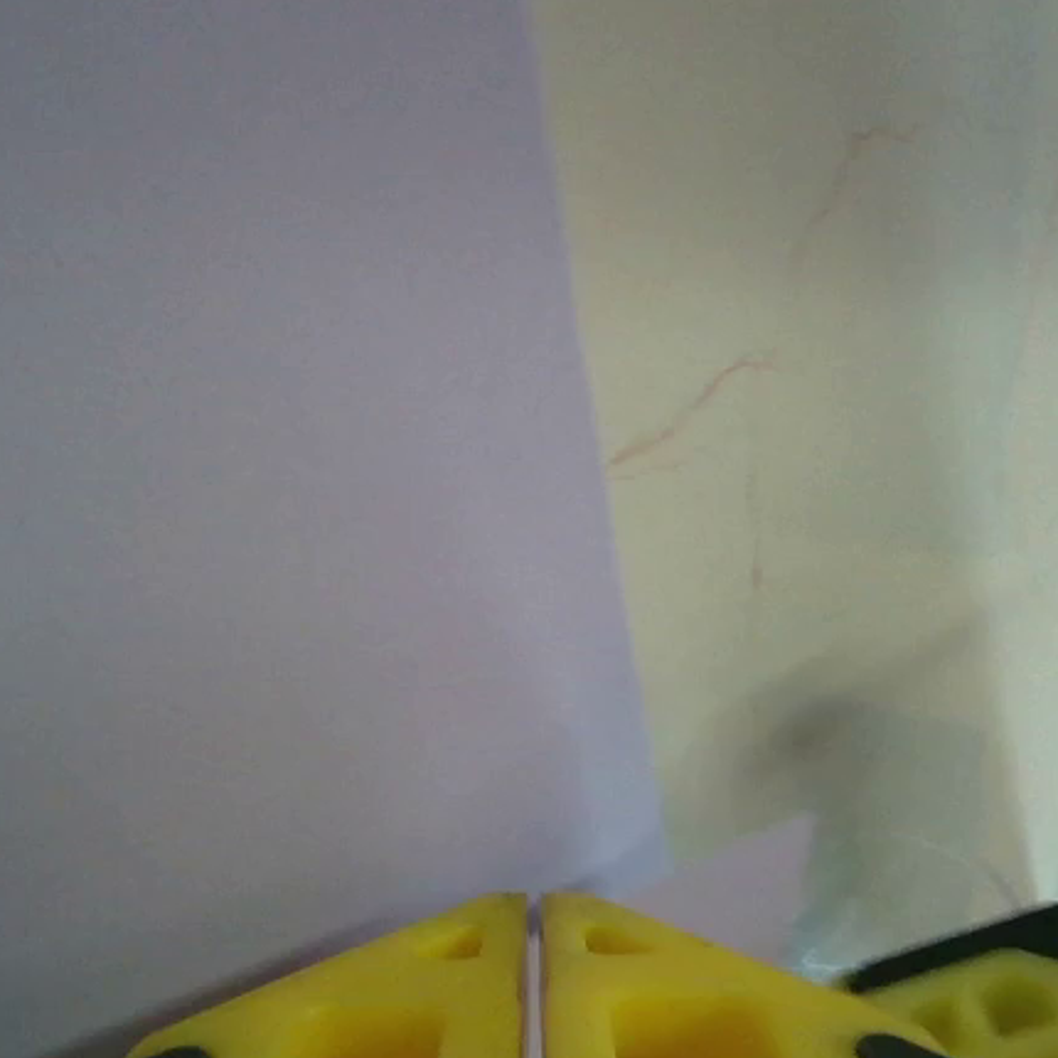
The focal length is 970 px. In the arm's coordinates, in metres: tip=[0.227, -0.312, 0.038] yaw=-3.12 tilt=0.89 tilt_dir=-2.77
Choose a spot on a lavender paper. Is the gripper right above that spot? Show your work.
Lavender paper: at (124, 485)
Spot straight below the gripper: (383, 872)
Error right in the picture: about -0.026 m
Error up in the picture: about 0.046 m
Picture right, in the arm's axes = (cos(yaw), sin(yaw)) = (cos(-3.12), sin(-3.12)) = (-1.000, -0.022)
Picture up, in the arm's axes = (-sin(yaw), cos(yaw)) = (0.022, -1.000)
Move = error right * picture right + error up * picture up = -0.026 * (-1.000, -0.022) + 0.046 * (0.022, -1.000) = (0.027, -0.045) m
Goal = tip + move = (0.227, -0.312) + (0.027, -0.045) = (0.254, -0.357) m
Length of the move = sqrt(0.027^2 + (-0.045)^2) = 0.052 m
Lined up (within 0.02 m)? 0.052 >= 0.02, so no
